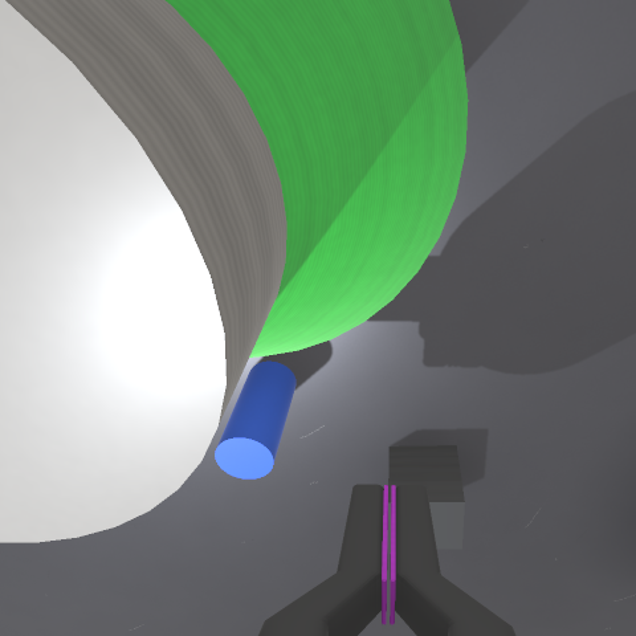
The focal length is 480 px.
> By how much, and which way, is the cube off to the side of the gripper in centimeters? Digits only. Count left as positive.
-1.9
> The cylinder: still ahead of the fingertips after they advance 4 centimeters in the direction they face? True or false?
False.
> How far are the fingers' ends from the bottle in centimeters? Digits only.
13.2
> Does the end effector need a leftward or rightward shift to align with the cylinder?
left
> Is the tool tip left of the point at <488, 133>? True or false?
True.
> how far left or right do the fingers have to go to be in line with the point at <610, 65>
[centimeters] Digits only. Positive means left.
-5.6
